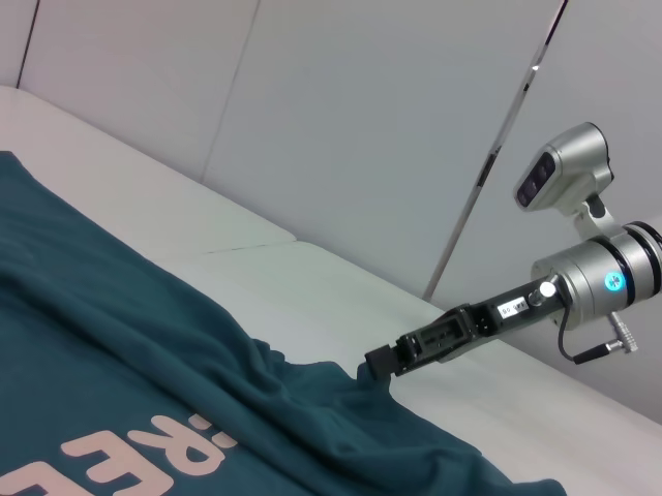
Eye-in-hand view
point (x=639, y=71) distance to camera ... 67 cm
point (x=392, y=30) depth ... 78 cm
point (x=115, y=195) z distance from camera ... 71 cm
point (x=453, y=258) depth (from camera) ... 78 cm
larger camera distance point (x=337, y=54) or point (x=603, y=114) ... point (x=337, y=54)
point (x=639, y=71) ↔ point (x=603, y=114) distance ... 5 cm
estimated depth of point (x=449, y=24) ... 75 cm
